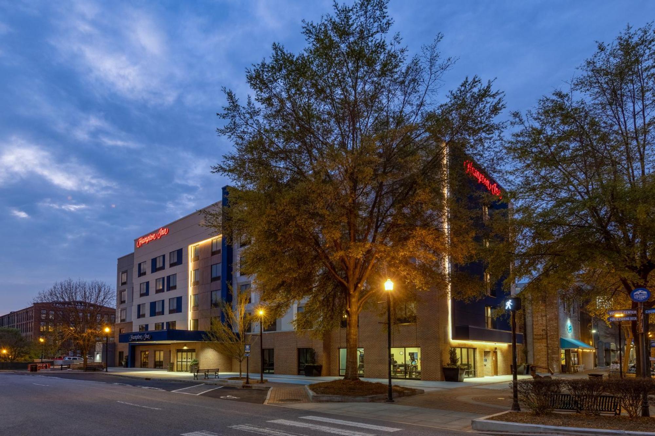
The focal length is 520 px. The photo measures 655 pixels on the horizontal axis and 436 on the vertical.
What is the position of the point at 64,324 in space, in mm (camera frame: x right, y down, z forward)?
(-34363, 14002, 68250)

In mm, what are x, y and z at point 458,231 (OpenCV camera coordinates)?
(5832, 585, 23328)

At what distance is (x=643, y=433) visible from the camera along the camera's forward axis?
11797 millimetres

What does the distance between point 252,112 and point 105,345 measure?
2332 inches

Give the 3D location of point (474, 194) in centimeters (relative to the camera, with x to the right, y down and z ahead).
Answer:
(699, -112, 2483)

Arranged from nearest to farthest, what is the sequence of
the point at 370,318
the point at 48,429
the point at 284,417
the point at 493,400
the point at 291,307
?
the point at 48,429, the point at 284,417, the point at 493,400, the point at 370,318, the point at 291,307

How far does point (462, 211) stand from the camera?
23594 mm

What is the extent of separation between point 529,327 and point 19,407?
42.2 meters

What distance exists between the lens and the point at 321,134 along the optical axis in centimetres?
2411

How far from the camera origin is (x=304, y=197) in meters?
22.2

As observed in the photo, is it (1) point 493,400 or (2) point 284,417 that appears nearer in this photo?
(2) point 284,417

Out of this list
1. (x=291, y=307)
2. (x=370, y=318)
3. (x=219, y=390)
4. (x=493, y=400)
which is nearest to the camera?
(x=493, y=400)

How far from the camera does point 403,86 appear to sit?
24.2 metres

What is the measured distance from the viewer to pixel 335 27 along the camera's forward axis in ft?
75.4

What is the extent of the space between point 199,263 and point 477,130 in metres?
41.2

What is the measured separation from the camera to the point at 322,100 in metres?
23.8

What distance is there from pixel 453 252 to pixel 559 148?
628 cm

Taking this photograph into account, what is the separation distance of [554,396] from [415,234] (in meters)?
9.10

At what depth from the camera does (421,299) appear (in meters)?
32.2

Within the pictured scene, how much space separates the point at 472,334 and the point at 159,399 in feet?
71.5

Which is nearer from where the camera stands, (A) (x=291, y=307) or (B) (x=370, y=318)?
(B) (x=370, y=318)

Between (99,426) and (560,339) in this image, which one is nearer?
(99,426)

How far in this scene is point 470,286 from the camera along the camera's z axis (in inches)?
989
